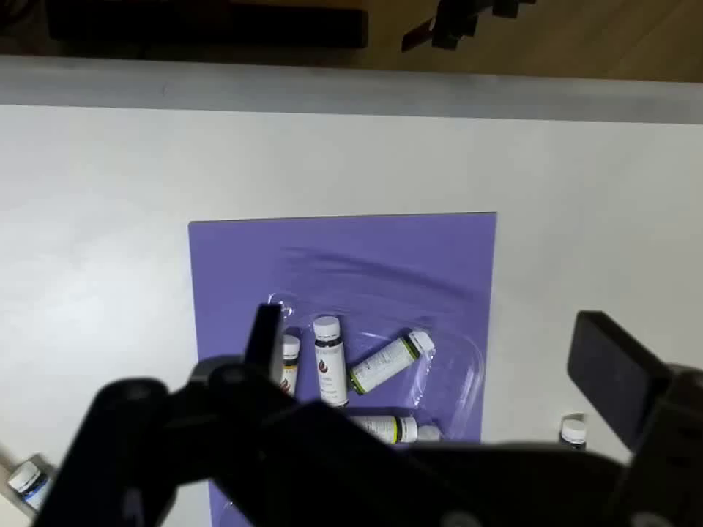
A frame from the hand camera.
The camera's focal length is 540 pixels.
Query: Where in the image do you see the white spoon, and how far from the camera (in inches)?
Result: Not in the image.
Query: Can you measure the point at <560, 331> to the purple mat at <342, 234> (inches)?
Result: Approx. 9.0 in.
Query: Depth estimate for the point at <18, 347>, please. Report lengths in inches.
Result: Approx. 16.9 in.
